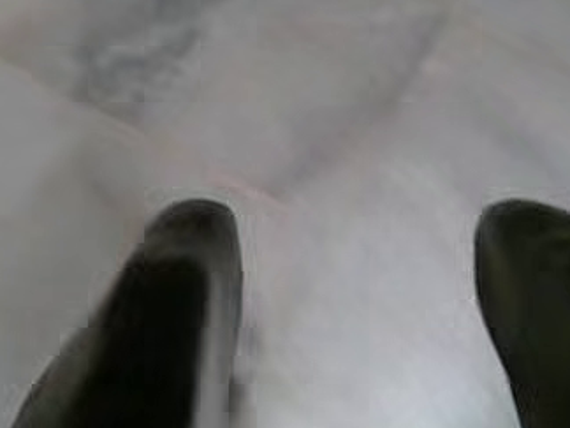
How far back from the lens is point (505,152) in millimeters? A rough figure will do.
~683 mm

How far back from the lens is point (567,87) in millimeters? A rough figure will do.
~697 mm

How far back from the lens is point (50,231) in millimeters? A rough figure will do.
~675 mm

